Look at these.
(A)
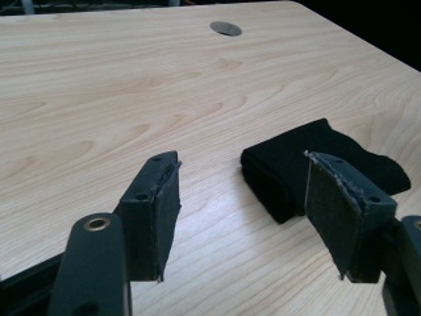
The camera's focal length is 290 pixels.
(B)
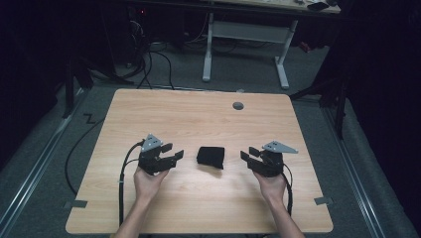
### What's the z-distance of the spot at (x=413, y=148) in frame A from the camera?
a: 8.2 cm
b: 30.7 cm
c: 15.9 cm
b

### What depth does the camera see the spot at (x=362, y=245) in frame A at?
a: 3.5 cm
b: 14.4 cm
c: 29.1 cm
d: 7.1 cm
d

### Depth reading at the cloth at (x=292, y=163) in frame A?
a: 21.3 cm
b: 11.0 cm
a

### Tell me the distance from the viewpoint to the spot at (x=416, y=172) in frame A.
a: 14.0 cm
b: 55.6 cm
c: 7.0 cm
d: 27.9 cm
d

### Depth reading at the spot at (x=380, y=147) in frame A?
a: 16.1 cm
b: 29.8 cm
b

